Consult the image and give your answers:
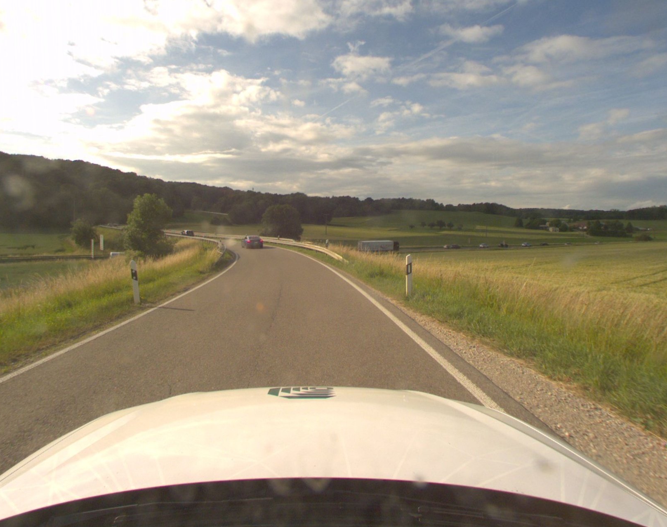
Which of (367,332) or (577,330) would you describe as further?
(577,330)

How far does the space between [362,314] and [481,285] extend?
408 centimetres

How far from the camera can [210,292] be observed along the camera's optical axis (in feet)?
37.2

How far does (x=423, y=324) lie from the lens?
7.01m

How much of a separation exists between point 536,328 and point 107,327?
7.20 meters

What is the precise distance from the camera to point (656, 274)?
1393 inches

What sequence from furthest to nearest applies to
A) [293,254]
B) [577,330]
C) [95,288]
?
[293,254], [95,288], [577,330]

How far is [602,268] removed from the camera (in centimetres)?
4559

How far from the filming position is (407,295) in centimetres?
931

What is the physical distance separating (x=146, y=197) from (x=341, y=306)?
40724mm

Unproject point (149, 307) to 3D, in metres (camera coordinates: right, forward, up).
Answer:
(-4.33, 9.07, -1.01)

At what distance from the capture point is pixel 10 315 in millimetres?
7375

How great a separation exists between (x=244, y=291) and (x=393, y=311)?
4942 mm

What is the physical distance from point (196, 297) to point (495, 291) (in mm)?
7362

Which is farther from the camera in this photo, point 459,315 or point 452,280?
point 452,280

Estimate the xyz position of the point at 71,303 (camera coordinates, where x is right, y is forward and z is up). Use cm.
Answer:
(-630, 910, -95)

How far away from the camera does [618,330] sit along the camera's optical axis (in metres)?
6.46

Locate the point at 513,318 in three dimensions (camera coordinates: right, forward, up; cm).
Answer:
(298, 716, -90)

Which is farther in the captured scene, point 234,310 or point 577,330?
point 234,310

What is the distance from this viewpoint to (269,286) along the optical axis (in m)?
12.3

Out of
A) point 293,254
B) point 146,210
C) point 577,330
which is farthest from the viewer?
point 146,210

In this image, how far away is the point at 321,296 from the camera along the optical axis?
10118 mm

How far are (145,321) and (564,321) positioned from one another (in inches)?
294
